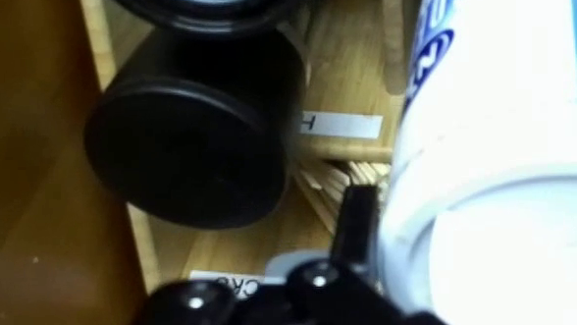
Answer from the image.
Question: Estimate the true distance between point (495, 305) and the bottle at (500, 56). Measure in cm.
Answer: 5.0 cm

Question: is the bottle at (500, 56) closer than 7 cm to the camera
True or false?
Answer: false

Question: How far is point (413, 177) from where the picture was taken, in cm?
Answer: 13.5 cm

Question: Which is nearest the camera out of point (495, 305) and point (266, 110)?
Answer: point (495, 305)

